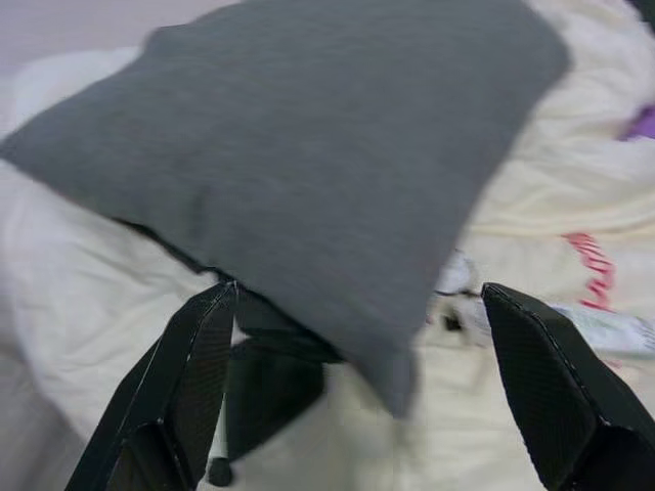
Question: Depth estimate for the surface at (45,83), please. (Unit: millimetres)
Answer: It's 339 millimetres away.

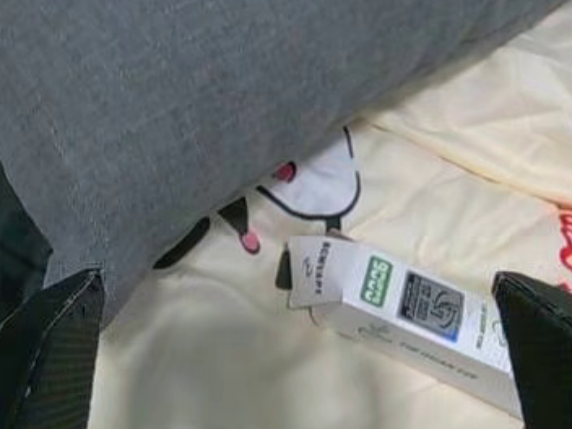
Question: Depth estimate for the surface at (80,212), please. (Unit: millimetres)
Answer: It's 169 millimetres away.

